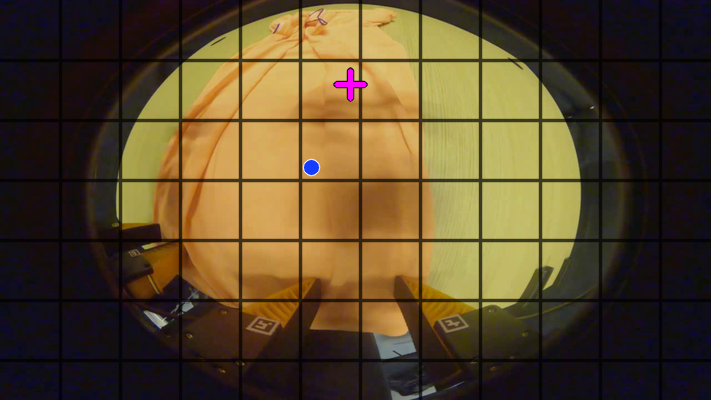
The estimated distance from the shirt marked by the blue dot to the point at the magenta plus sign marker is 9cm.
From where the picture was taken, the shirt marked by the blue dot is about 12cm away.
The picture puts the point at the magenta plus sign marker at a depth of 12cm.
